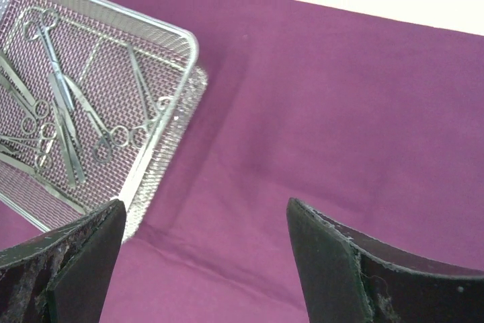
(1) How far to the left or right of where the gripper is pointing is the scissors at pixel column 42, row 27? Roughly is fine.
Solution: 24 cm to the left to line up with the scissors at pixel column 42, row 27.
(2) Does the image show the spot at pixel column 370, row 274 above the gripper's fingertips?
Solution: No.
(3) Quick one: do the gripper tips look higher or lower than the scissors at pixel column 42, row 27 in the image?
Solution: The gripper tips are lower in the image.
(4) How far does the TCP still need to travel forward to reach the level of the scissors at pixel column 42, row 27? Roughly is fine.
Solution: Estimated 33 cm.
